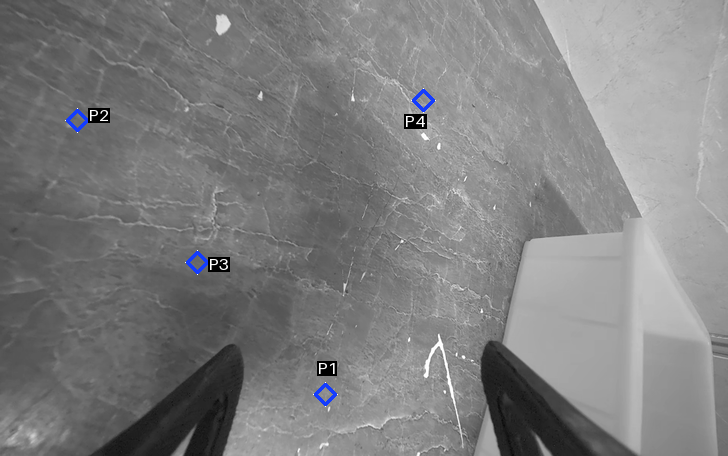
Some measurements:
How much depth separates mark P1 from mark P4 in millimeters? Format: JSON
{"result_mm": 61}
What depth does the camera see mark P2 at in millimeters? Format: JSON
{"result_mm": 94}
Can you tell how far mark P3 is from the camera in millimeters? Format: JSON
{"result_mm": 107}
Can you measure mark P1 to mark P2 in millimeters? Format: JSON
{"result_mm": 148}
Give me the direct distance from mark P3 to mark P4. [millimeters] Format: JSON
{"result_mm": 171}
